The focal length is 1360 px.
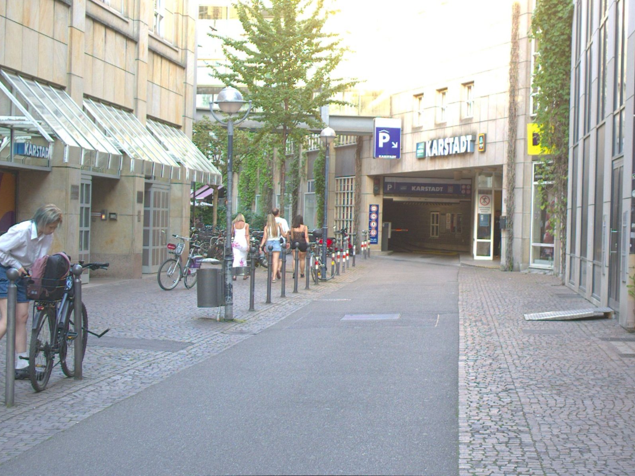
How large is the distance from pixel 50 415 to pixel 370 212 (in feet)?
150

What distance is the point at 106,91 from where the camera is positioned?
28028mm

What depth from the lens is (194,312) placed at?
21.9 metres

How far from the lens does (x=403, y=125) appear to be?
50.9 metres

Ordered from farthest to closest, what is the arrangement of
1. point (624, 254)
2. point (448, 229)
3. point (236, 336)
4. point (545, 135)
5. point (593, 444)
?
point (448, 229) → point (545, 135) → point (624, 254) → point (236, 336) → point (593, 444)

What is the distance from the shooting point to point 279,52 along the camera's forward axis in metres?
39.2

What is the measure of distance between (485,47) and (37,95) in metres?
24.5

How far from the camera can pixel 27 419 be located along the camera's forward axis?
398 inches

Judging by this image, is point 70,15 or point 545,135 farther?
point 545,135

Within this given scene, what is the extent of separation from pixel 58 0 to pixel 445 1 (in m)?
25.5

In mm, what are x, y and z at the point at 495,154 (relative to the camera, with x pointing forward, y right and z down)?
(43395, 5693, -2635)

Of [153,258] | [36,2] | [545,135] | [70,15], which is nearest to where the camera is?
[36,2]

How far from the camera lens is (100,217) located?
94.7 feet

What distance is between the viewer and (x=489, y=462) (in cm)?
850

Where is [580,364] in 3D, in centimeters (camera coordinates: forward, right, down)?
(1426, 275, 132)

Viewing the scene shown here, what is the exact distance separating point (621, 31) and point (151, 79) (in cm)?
1298

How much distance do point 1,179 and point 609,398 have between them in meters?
12.9

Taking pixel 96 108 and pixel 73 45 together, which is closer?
pixel 73 45

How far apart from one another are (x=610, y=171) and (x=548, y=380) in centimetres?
1176

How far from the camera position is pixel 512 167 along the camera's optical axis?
1717 inches

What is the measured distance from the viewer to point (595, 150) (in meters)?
27.1

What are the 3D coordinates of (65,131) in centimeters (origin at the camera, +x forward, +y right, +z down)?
(2247, -417, -176)

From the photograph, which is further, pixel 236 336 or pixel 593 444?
pixel 236 336
